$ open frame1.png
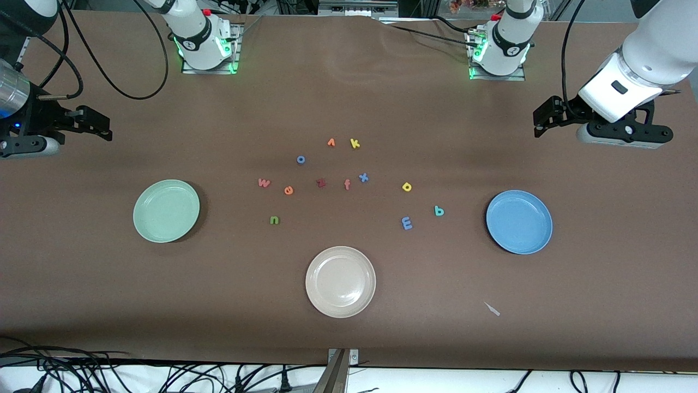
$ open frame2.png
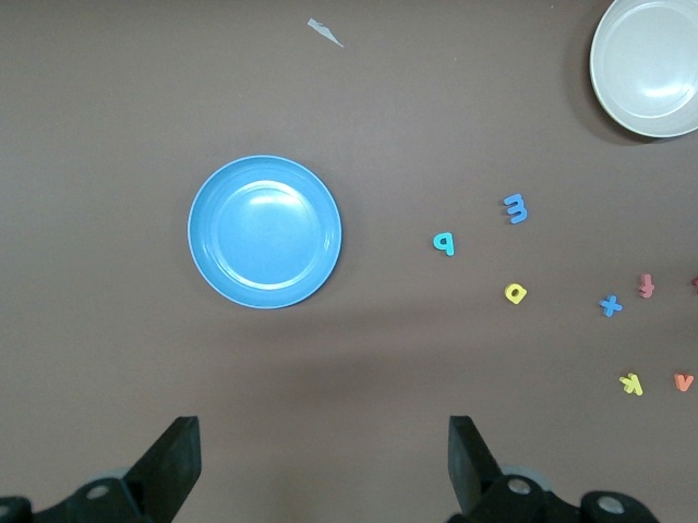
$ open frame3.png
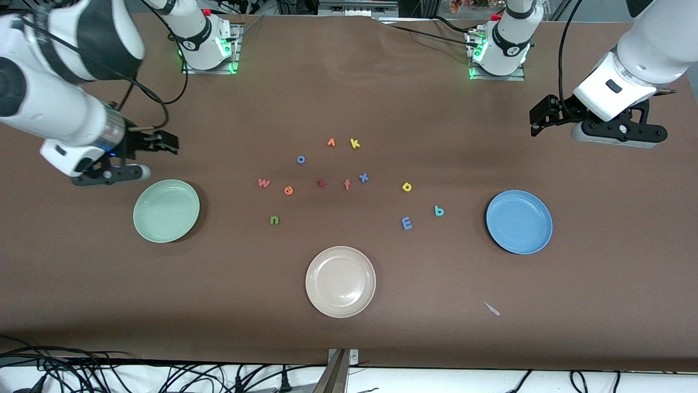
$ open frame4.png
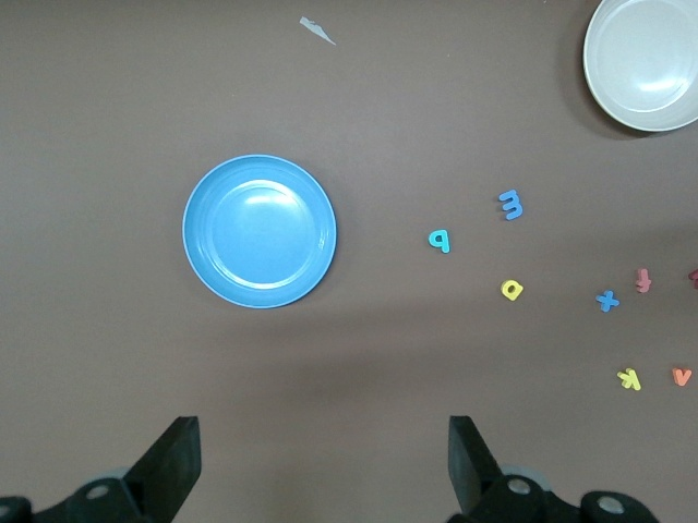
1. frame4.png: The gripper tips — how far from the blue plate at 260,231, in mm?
423 millimetres
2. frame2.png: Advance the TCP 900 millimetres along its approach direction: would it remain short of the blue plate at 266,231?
no
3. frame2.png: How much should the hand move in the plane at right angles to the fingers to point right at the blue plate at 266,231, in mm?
104 millimetres left and 73 millimetres up
